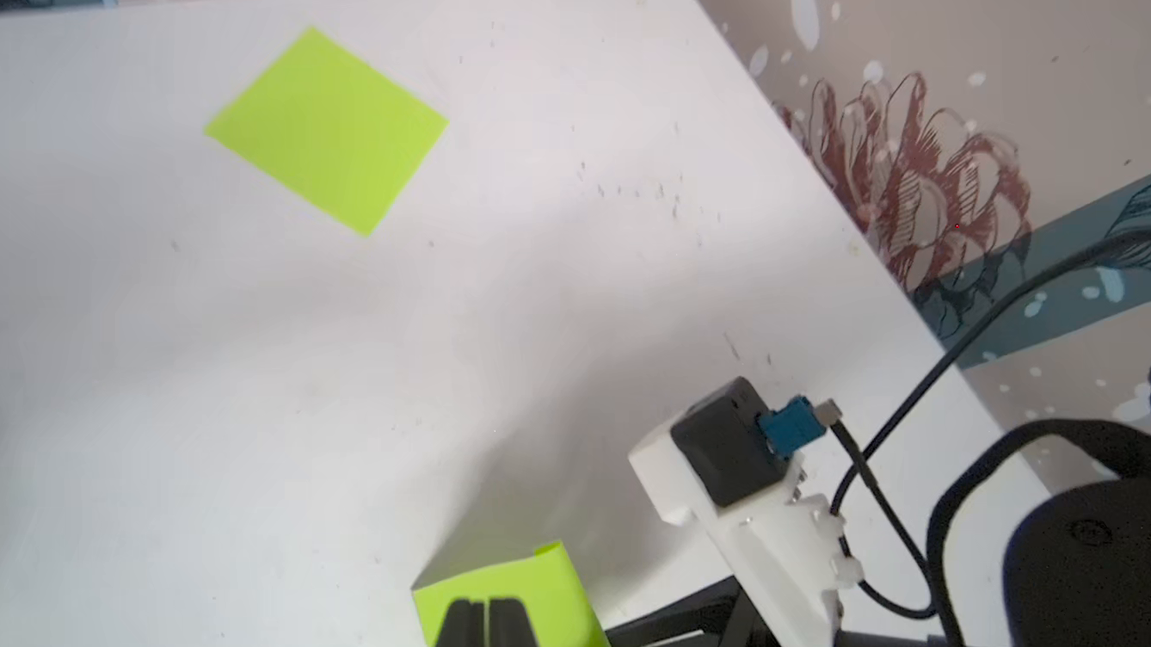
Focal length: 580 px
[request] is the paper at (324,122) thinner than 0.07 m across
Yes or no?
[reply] no
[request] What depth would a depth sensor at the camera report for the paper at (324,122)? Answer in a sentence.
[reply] The camera is 0.39 m from the paper at (324,122).
